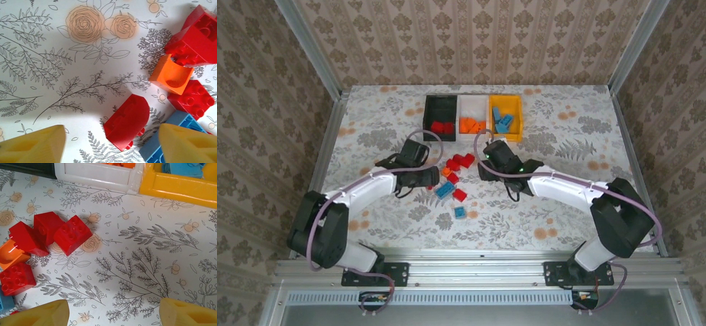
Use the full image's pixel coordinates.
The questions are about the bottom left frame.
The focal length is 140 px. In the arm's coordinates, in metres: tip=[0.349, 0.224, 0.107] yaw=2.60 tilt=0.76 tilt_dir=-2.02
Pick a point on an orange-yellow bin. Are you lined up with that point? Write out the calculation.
Orange-yellow bin: pixel (185, 188)
Spot straight below the gripper: (120, 301)
Gap right in the image ≈ 0.085 m
Gap up in the image ≈ 0.130 m
Image right, in the arm's axes = (cos(yaw), sin(yaw)) = (cos(2.60), sin(2.60)) = (-0.857, 0.516)
Image up, in the arm's axes = (-sin(yaw), cos(yaw)) = (-0.516, -0.857)
Move = gap right * image right + gap up * image up = 0.085 * (-0.857, 0.516) + 0.130 * (-0.516, -0.857) = (-0.140, -0.068) m
Goal = tip + move = (0.349, 0.224) + (-0.140, -0.068) = (0.209, 0.156) m
Distance to move = sqrt((-0.140)^2 + (-0.068)^2) = 0.156 m
Lined up (within 0.02 m)? 0.156 >= 0.02, so no
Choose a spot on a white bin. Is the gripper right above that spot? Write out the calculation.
White bin: pixel (100, 175)
Spot straight below the gripper: (120, 301)
Gap right in the image ≈ -0.019 m
Gap up in the image ≈ 0.159 m
Image right, in the arm's axes = (cos(yaw), sin(yaw)) = (cos(2.60), sin(2.60)) = (-0.857, 0.516)
Image up, in the arm's axes = (-sin(yaw), cos(yaw)) = (-0.516, -0.857)
Move = gap right * image right + gap up * image up = -0.019 * (-0.857, 0.516) + 0.159 * (-0.516, -0.857) = (-0.066, -0.146) m
Goal = tip + move = (0.349, 0.224) + (-0.066, -0.146) = (0.283, 0.078) m
Distance to move = sqrt((-0.066)^2 + (-0.146)^2) = 0.160 m
Lined up (within 0.02 m)? 0.160 >= 0.02, so no
